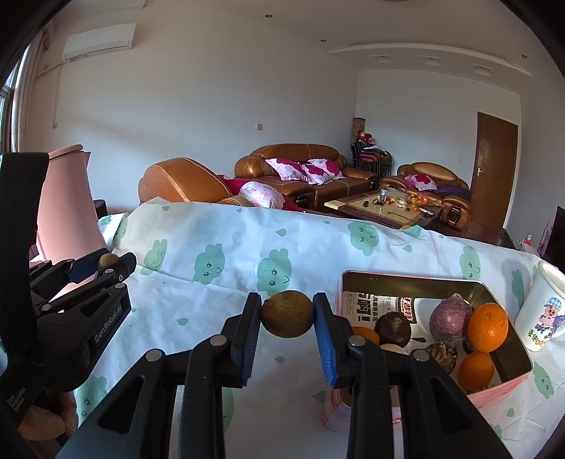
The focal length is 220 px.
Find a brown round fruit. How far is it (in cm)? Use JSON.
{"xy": [288, 317], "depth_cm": 10.4}
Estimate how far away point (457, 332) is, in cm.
14.5
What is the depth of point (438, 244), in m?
0.258
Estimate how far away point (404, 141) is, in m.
3.456
